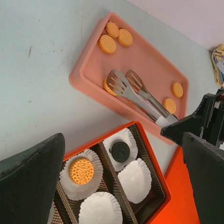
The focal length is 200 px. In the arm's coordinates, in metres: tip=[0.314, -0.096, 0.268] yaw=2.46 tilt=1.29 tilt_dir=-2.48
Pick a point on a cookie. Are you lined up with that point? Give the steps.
Cookie: at (105, 87)
Spot straight below the gripper: (31, 162)
Gap right in the image ≈ 0.127 m
Gap up in the image ≈ 0.171 m
Image right, in the arm's axes = (cos(yaw), sin(yaw)) = (cos(2.46), sin(2.46)) = (-0.777, 0.630)
Image up, in the arm's axes = (-sin(yaw), cos(yaw)) = (-0.630, -0.777)
Move = gap right × image right + gap up × image up = 0.127 × (-0.777, 0.630) + 0.171 × (-0.630, -0.777) = (-0.206, -0.053) m
Target = tip + move = (0.314, -0.096) + (-0.206, -0.053) = (0.108, -0.149) m
Distance to move = √((-0.206)² + (-0.053)²) = 0.213 m
Lined up (within 0.02 m)? 0.213 ≥ 0.02, so no
